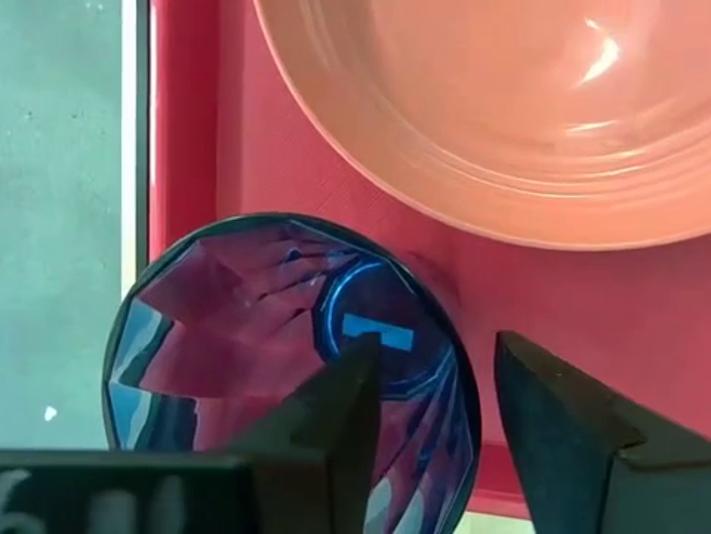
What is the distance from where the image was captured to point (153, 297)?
0.107m

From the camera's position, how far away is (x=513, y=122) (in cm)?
19.0

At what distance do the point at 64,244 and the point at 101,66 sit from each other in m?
0.475

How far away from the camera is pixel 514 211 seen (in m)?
0.174

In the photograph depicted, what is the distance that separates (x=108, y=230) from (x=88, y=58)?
0.444 m

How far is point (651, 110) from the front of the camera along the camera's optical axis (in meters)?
0.175

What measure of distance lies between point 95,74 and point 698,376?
147.5cm

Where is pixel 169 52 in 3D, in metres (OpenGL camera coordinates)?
(-0.081, 0.094, -0.219)

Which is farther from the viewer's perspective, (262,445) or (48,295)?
(48,295)

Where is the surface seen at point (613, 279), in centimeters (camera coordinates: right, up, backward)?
(10.6, -0.5, -18.7)

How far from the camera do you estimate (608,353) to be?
0.620ft

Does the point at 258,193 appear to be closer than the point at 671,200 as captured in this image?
No

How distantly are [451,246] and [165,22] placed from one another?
0.520 feet

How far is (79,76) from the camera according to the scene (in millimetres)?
1310

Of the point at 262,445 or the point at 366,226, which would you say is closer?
the point at 262,445

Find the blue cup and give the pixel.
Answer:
(249, 343)

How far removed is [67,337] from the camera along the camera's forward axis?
1.369m

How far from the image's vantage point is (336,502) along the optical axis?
0.062m
